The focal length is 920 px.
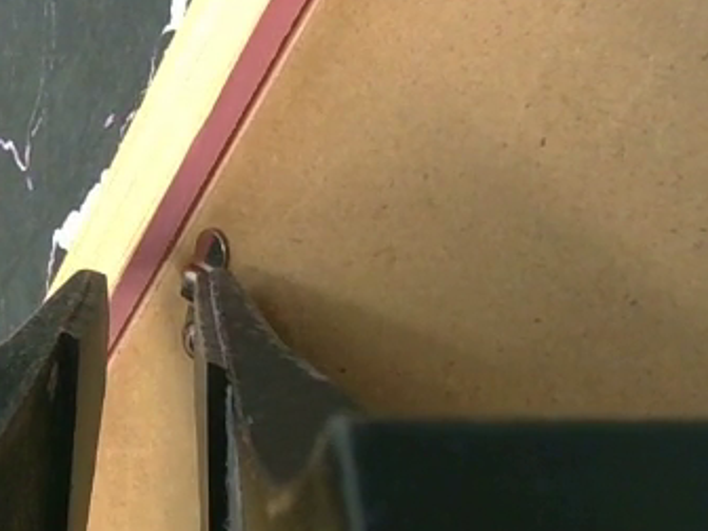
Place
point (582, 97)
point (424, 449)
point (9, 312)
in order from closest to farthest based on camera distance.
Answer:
point (424, 449) < point (582, 97) < point (9, 312)

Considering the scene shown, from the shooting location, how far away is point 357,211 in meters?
0.136

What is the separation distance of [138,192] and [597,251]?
84 mm

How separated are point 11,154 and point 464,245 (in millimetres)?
138

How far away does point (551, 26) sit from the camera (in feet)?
0.375

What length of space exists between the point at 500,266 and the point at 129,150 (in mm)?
74

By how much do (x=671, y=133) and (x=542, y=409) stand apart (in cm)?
3.7

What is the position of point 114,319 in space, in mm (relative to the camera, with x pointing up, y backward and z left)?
(-10, -173, 46)

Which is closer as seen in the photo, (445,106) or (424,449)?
(424,449)

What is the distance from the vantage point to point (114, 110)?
0.187 meters

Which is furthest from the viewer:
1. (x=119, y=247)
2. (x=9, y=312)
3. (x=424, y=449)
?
(x=9, y=312)

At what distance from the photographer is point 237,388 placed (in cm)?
9.4

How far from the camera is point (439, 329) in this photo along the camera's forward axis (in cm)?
12.8

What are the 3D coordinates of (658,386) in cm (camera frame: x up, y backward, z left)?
(-1.3, -11.0, -3.3)

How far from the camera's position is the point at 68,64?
7.80 inches

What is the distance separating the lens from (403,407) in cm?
13.3

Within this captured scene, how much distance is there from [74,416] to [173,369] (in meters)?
0.045

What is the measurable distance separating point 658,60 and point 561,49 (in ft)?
0.038

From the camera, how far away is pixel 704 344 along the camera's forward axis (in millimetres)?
107

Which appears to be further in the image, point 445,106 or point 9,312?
point 9,312

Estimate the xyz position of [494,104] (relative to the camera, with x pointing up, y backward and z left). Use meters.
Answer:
(0.021, -0.120, -0.017)

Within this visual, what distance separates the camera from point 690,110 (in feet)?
0.345

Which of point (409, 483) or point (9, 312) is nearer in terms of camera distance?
point (409, 483)
